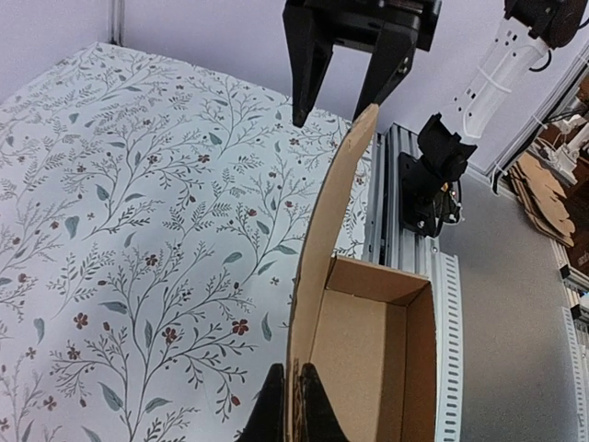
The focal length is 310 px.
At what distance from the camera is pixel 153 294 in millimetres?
303

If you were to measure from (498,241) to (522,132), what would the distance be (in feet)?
0.927

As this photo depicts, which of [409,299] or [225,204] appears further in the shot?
[225,204]

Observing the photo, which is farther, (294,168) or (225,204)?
(294,168)

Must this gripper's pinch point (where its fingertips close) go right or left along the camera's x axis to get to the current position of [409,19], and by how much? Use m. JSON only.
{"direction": "right", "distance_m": 0.068}

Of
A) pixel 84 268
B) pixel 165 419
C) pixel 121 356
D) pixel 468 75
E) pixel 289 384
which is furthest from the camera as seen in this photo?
pixel 468 75

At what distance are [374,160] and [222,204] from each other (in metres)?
0.313

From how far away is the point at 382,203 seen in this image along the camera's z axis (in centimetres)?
49.8

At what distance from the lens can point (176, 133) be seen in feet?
1.510

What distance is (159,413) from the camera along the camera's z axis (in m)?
0.232

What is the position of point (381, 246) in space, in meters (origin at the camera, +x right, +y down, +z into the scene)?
(0.130, 0.045, 0.441)

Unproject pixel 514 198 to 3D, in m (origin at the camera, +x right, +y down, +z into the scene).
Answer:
(0.579, -0.045, 0.674)

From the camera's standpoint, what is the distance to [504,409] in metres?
0.314

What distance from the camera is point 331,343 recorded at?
26.8cm

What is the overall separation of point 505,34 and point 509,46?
0.061 ft

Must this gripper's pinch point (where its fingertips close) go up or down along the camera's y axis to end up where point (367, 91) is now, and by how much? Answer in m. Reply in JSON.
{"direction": "up", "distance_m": 0.125}

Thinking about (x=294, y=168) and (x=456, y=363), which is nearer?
(x=456, y=363)

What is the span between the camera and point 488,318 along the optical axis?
0.408m

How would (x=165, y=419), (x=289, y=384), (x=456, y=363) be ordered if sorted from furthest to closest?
1. (x=456, y=363)
2. (x=165, y=419)
3. (x=289, y=384)

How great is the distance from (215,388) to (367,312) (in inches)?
6.55

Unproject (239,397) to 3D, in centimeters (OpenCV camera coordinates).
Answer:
(-5.0, 17.5, 26.5)

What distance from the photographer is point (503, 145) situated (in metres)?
0.627

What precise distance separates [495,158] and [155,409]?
0.824 meters

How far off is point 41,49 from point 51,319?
0.556 m

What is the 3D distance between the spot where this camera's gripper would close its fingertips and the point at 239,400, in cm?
21.7

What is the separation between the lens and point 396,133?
0.656 meters

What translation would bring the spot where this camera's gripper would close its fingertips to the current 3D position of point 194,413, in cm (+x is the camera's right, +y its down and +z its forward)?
(-9.1, 13.1, 15.0)
